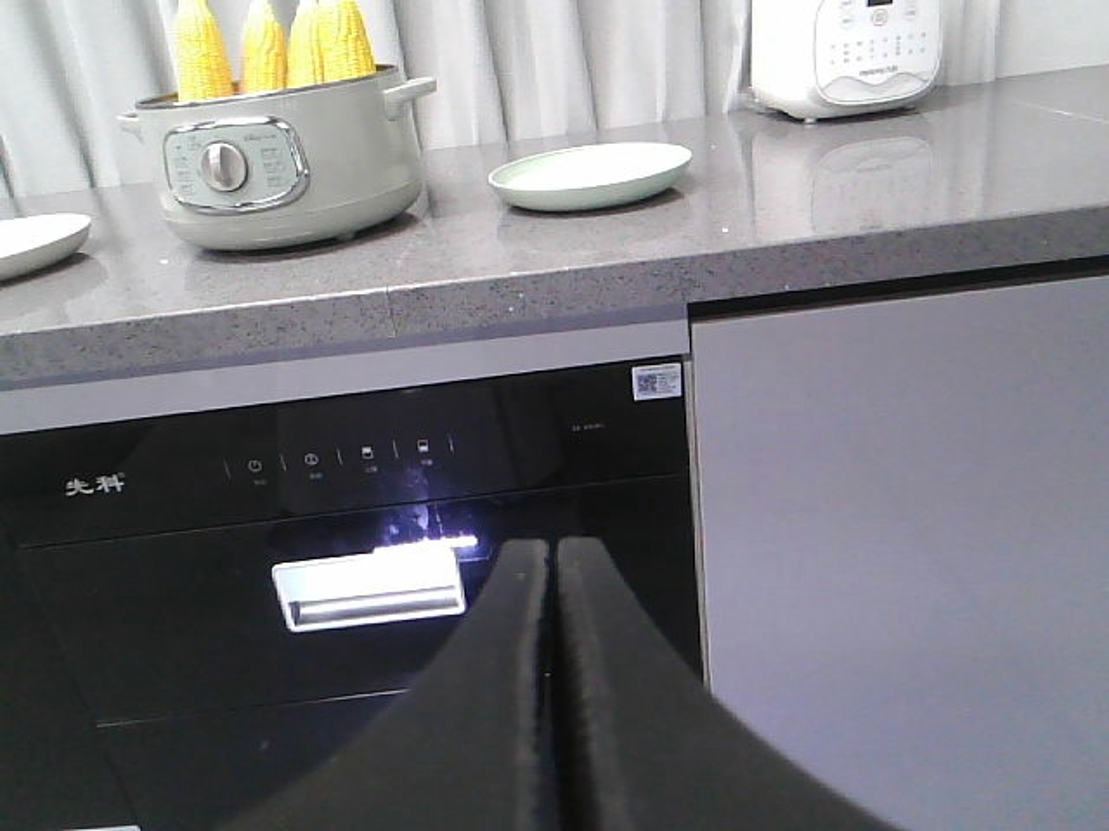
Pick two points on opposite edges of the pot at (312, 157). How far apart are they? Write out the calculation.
Actual size ≈ 25.4 cm
Edges: (154, 179), (417, 144)
Apparent size = √((417 - 154)² + (179 - 144)²) = 265 px
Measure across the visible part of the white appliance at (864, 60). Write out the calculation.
Actual size ≈ 24.1 cm
Edges: (752, 60), (940, 60)
Apparent size = 940 - 752 = 188 px
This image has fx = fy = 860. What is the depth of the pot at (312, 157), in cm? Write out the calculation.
Depth = focal length · actual size / apparent size = 860 · 25.4 / 265 = 82.4 cm
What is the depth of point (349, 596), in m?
0.795
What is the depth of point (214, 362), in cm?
69.6
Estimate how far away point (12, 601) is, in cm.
80.9
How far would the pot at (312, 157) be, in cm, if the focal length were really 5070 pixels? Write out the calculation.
Depth = focal length · actual size / apparent size = 5070 · 25.4 / 265 = 486.0 cm
